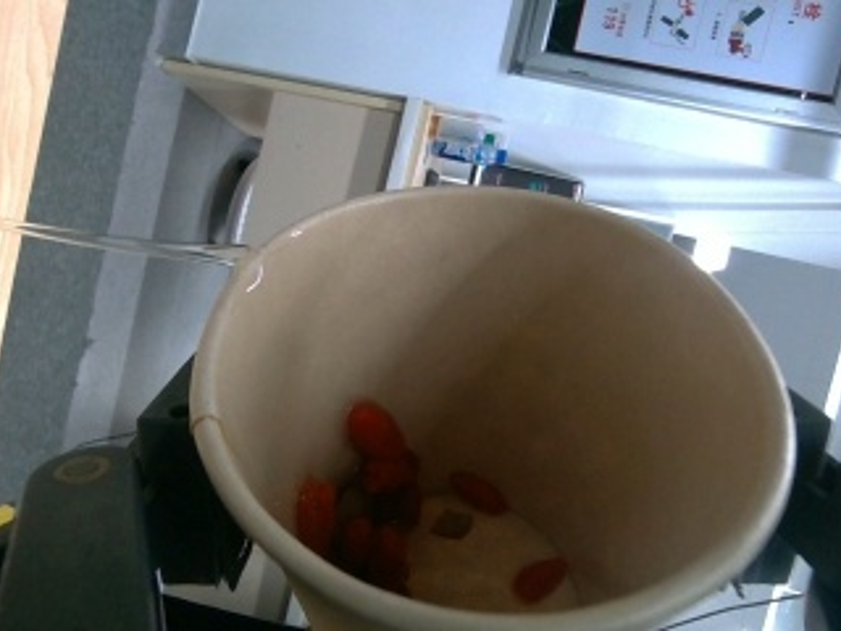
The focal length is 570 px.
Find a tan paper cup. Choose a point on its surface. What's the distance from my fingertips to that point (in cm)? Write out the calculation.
Where the fingertips would meet: pixel (450, 348), depth ≈ 11.2 cm
Tan paper cup: pixel (487, 308), depth ≈ 12.2 cm
Ahead = object depth - fingertip depth = 12.2 - 11.2 = 1.0 cm
Right of the fingertips ≈ 0.9 cm
Down from the fingertips ≈ -0.8 cm
Straight-line distance = √(ahead² + right² + down²) = √(1.0² + 0.9² + (-0.8)²) = 1.6 cm
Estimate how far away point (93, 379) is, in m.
1.549
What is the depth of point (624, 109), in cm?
138.0
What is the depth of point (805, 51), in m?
1.340
